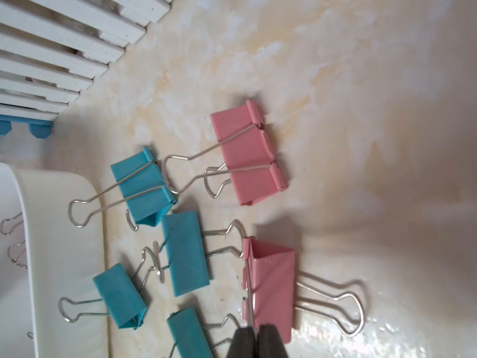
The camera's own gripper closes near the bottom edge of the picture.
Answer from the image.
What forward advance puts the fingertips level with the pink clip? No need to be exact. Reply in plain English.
Approx. 4 cm.

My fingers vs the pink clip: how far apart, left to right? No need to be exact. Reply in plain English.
From here, 1 cm right.

